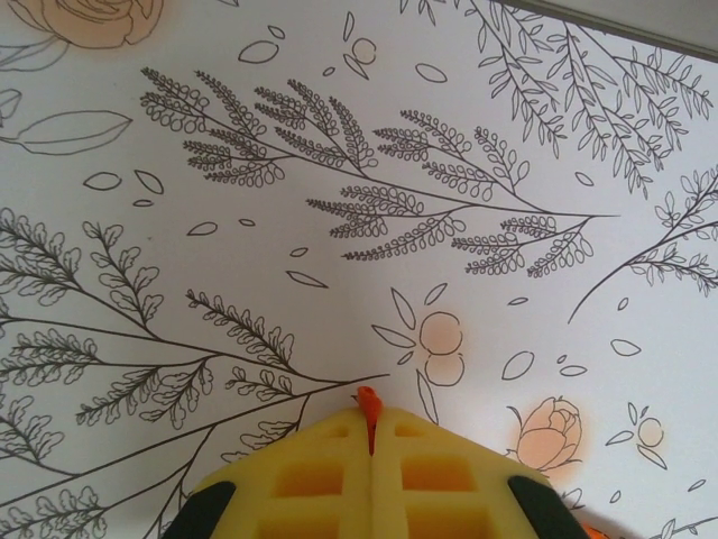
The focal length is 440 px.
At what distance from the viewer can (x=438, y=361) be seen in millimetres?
101

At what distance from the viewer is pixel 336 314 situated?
3.79 inches

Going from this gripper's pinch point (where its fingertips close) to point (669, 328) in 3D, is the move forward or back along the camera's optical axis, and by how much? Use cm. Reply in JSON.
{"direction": "forward", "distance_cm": 2.1}

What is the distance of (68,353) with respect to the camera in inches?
3.35

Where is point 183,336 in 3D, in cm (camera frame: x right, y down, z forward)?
(-3.7, 1.4, 9.0)

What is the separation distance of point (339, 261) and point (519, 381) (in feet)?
0.172

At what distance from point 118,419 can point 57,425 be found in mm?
11

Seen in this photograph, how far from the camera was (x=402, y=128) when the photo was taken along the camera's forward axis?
10.1 centimetres

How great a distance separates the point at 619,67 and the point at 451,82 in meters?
0.049

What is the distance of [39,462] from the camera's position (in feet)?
0.273

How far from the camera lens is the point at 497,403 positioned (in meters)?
0.104

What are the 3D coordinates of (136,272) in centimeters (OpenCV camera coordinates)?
(-4.6, 0.0, 8.8)

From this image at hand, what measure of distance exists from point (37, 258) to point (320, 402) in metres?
0.063

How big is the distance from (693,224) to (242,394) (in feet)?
0.408

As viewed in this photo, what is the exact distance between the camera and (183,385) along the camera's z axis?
0.293 ft

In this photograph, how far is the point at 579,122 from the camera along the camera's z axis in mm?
111

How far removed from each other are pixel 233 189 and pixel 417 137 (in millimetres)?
44

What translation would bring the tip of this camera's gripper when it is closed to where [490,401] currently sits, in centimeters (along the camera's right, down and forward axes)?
(2.9, -0.3, 1.0)

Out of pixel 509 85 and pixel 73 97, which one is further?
pixel 509 85

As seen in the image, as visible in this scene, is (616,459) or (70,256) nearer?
(70,256)

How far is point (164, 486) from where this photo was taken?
88 mm

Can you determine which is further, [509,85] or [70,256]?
[509,85]

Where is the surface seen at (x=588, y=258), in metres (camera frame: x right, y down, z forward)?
(0.057, -0.003, 0.110)

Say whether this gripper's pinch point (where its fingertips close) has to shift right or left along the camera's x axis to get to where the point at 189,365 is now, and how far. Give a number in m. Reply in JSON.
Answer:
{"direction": "left", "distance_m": 0.038}

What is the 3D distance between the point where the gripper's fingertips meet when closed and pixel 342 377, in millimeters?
13
